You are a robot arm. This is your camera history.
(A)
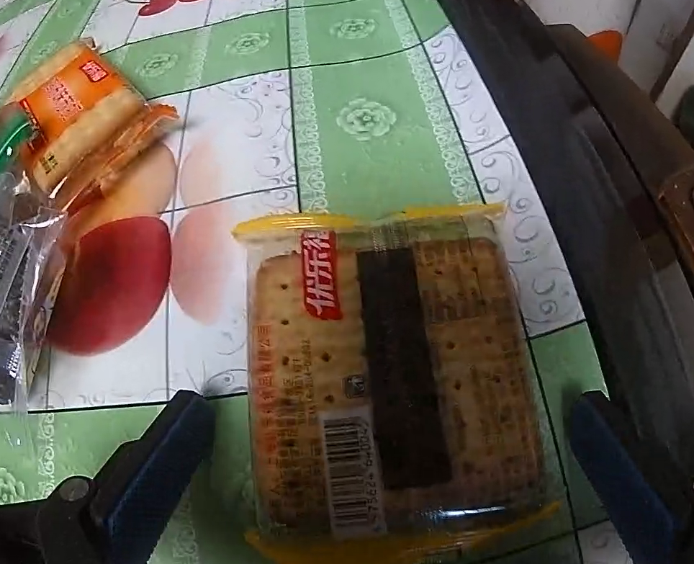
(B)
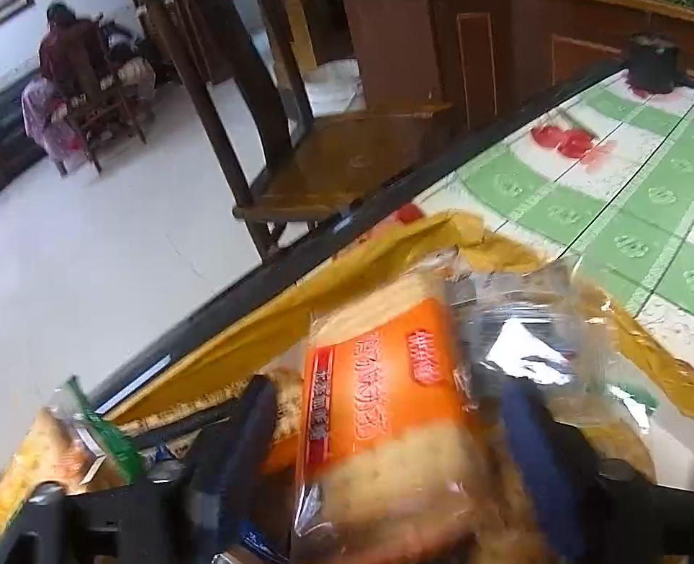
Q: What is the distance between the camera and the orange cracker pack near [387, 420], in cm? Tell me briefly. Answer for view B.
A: 11.3 centimetres, roughly.
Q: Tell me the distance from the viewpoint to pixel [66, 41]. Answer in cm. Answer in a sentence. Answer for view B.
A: Its depth is about 199.9 centimetres.
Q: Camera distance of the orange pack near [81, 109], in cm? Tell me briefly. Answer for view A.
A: About 15.0 centimetres from the camera.
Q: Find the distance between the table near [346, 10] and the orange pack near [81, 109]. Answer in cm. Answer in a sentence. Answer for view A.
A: I get 13.7 centimetres.
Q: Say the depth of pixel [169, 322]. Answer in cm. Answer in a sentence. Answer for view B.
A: Pixel [169, 322] sits about 140.3 centimetres away.
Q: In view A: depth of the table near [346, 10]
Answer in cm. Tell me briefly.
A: Somewhere near 19.6 centimetres.
